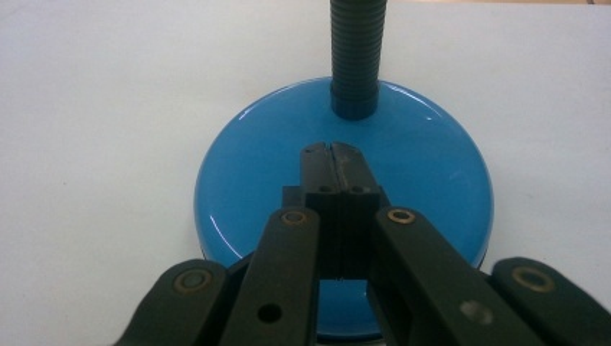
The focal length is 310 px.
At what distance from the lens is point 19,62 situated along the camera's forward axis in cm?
26.9

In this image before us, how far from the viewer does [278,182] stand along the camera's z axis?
0.143 metres

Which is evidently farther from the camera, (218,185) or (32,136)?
(32,136)

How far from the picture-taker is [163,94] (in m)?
0.228

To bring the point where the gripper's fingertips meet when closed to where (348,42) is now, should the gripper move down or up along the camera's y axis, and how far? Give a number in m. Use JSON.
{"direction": "up", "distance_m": 0.063}

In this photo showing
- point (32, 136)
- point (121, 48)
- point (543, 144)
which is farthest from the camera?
point (121, 48)

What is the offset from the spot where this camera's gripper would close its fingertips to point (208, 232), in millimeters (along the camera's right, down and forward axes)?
(-50, 19, 22)

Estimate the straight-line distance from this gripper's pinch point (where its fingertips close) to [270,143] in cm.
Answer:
5.6

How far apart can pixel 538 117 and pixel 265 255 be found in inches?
7.86

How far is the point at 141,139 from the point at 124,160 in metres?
0.018

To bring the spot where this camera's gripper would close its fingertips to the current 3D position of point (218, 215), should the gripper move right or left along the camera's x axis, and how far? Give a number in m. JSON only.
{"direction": "left", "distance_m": 0.047}

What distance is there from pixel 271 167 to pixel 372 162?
47 millimetres

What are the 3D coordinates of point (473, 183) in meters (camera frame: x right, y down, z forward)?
(0.074, 0.005, 0.136)

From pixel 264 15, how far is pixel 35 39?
0.217 metres

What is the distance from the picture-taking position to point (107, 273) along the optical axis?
0.150 m

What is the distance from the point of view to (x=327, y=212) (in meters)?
0.080

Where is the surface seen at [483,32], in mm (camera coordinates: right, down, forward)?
(139, -109, 241)

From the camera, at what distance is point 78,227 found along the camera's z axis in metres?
0.166

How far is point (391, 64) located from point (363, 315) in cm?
17.8

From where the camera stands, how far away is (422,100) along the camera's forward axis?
16.7cm

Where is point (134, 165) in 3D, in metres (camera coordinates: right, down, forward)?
(-0.103, -0.005, 0.189)

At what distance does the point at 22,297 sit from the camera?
146 millimetres

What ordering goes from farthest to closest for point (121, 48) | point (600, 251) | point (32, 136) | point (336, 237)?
1. point (121, 48)
2. point (32, 136)
3. point (600, 251)
4. point (336, 237)

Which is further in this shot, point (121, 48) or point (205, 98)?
point (121, 48)

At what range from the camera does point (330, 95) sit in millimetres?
164

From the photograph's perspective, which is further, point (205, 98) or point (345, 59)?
point (205, 98)

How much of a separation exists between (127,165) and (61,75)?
0.134m
